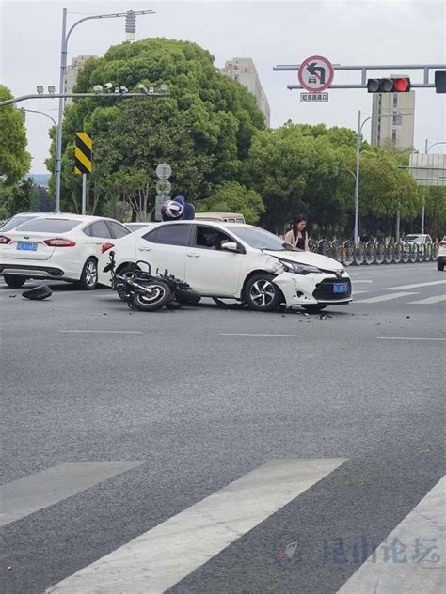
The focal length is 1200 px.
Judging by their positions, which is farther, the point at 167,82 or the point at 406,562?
the point at 167,82

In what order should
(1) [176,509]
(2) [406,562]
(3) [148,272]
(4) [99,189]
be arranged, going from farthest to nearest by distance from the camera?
1. (4) [99,189]
2. (3) [148,272]
3. (1) [176,509]
4. (2) [406,562]

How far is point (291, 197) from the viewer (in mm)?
77812

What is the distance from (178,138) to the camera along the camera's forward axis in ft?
198

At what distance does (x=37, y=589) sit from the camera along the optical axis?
4348mm

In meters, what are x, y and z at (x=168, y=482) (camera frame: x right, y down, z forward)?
(-0.28, 0.96, 6.19)

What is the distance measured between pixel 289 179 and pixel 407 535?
7275 cm

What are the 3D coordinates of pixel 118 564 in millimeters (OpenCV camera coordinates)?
(-405, 1033, 4641)

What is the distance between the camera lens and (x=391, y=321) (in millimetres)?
17078

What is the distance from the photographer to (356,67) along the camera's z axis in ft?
97.4

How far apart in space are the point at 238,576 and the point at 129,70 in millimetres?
63412

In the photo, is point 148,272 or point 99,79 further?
point 99,79

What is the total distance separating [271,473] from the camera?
6.41 meters

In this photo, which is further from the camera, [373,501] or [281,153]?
[281,153]

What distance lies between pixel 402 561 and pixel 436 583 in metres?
0.27

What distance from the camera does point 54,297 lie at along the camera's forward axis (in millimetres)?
20625

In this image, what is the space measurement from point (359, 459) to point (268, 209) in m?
71.2

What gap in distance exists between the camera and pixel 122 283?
1819 cm

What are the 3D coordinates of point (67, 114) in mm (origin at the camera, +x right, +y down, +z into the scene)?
(-9470, -11129, 73125)

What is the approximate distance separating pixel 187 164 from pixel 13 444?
5399 centimetres

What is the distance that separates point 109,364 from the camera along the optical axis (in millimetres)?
11328

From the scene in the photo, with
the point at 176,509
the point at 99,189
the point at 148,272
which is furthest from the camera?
the point at 99,189

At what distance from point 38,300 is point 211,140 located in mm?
46797
